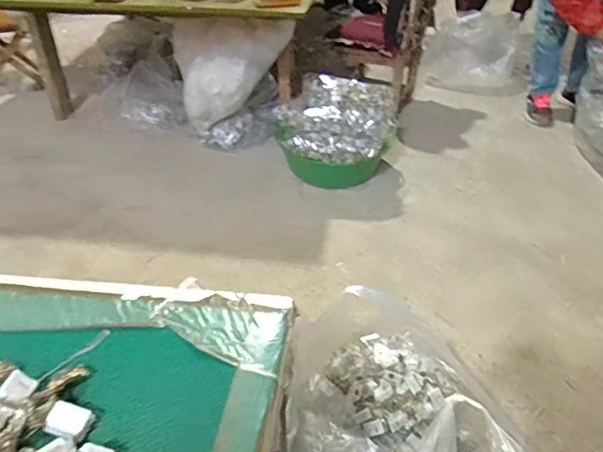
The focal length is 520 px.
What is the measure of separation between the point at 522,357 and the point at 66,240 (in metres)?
1.196

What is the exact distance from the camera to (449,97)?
7.517 feet

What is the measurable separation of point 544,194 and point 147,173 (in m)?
1.243

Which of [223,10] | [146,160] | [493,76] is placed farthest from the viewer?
[493,76]

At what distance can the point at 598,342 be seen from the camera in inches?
44.38

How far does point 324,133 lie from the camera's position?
1.472m

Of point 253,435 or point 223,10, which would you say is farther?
point 223,10

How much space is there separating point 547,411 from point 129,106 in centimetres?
166.4

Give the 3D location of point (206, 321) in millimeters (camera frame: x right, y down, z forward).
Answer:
(-80, 81, 436)

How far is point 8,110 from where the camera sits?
2.081 metres

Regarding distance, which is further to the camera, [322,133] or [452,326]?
[322,133]

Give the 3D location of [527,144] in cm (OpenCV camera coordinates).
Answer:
(78.1, -28.3, 178.3)

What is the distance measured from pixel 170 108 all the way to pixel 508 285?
143.4 cm

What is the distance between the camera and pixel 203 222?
4.943 feet

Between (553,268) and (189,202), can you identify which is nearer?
(553,268)

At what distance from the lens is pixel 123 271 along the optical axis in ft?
4.335

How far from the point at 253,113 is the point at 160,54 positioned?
593mm

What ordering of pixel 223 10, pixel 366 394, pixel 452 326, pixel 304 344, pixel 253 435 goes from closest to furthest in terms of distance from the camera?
pixel 253 435 < pixel 366 394 < pixel 304 344 < pixel 452 326 < pixel 223 10

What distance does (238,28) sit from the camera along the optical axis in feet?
5.290

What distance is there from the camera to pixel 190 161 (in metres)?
1.744

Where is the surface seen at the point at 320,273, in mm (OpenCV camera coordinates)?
(49, 121, 1315)

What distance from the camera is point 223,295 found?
18.06 inches

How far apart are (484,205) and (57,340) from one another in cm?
135.4
